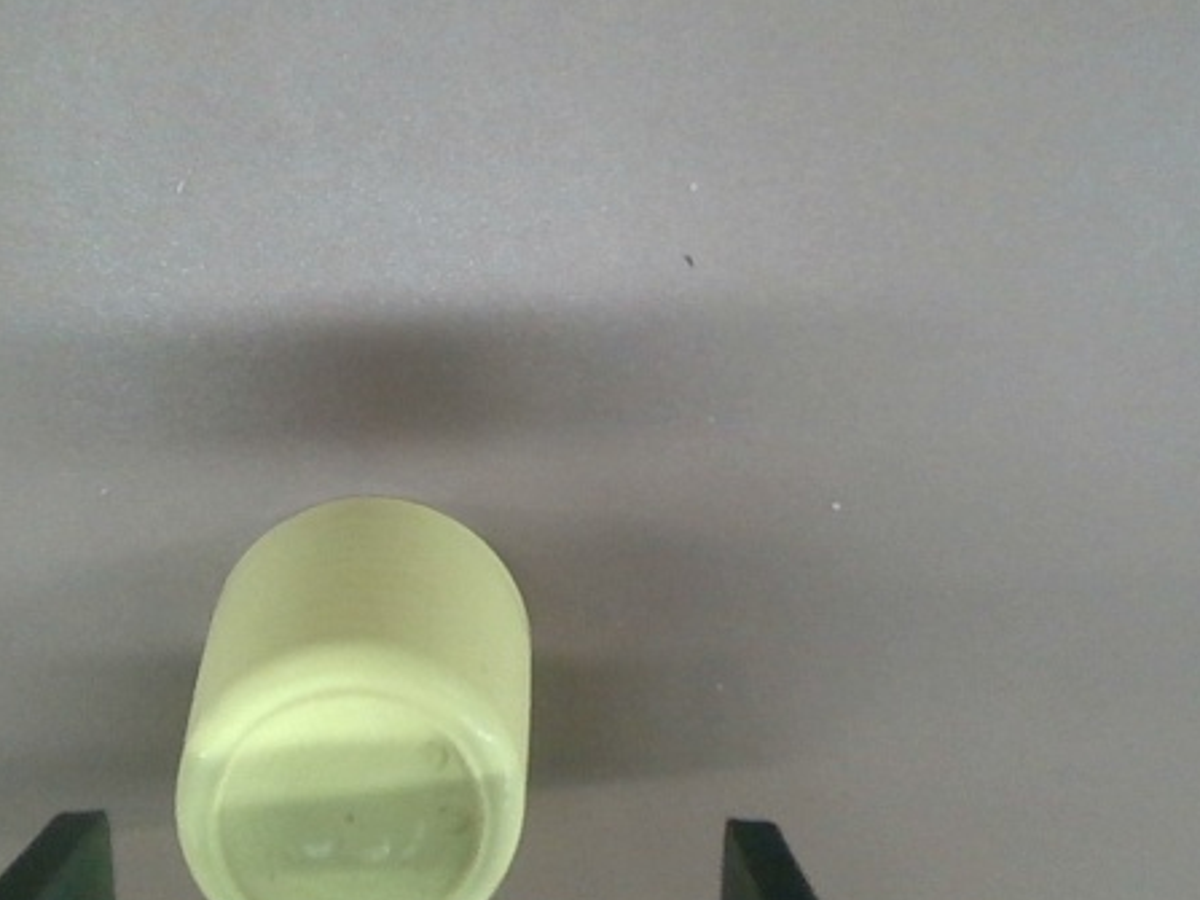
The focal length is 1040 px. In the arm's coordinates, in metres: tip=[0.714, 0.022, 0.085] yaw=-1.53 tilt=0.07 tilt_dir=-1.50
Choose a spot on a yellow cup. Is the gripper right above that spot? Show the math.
Yellow cup: pixel (363, 732)
Where the gripper would land: (426, 831)
Offset right in the image ≈ -0.010 m
Offset up in the image ≈ 0.017 m
Image right, in the arm's axes = (cos(yaw), sin(yaw)) = (cos(-1.53), sin(-1.53)) = (0.041, -0.999)
Image up, in the arm's axes = (-sin(yaw), cos(yaw)) = (0.999, 0.041)
Move = offset right × image right + offset up × image up = -0.010 × (0.041, -0.999) + 0.017 × (0.999, 0.041) = (0.017, 0.011) m
Target = tip + move = (0.714, 0.022) + (0.017, 0.011) = (0.731, 0.033) m
Length of the move = √(0.017² + 0.011²) = 0.02025 m
Lined up (within 0.02 m)? 0.02025 ≥ 0.02, so no
